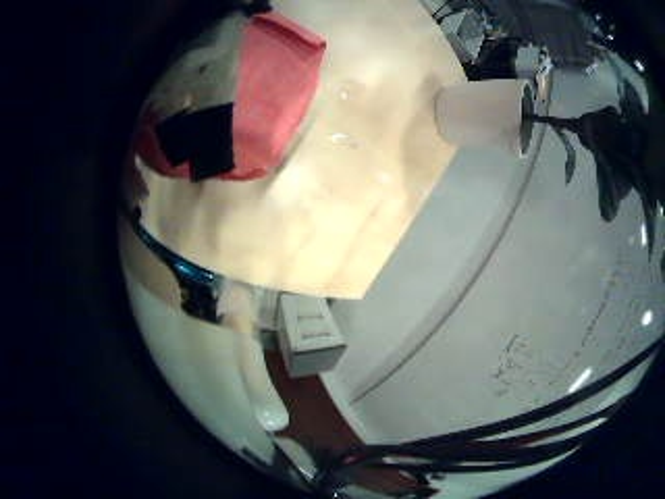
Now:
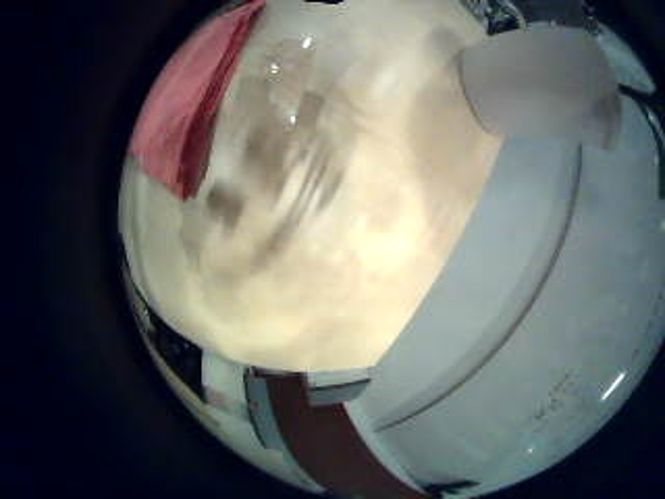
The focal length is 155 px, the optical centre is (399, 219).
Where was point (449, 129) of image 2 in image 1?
[422, 142]
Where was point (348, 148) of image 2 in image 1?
[373, 146]
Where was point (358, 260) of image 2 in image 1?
[367, 203]
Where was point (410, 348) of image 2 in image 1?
[381, 311]
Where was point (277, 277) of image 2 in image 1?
[325, 204]
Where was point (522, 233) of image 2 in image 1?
[475, 220]
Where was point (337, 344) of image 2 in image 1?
[341, 265]
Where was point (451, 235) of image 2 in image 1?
[417, 202]
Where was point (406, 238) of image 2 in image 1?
[392, 196]
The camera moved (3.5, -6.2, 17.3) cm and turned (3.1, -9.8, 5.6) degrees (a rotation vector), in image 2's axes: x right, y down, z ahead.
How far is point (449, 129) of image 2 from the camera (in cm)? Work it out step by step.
In image 1: (422, 142)
Lens distortion: too large to triangulate
Depth ≈ 18.5 cm
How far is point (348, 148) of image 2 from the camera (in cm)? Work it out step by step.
In image 1: (373, 146)
Lens distortion: small
With the camera's turn undone = (373, 146) rotated by (-3.1, 9.8, -5.6) degrees = (394, 159)
Disparity in x = 394 - 348 = 46 px
Pixels from centre = 394 - 399 = -5 px
Depth = (focal length · move right - pixels from centre · move ahead) / disparity = (155 · 3.5 - (-5) · 17.3) / 46 = (542.5 - (-86.5)) / 46 = 629 / 46 = 13.7 cm
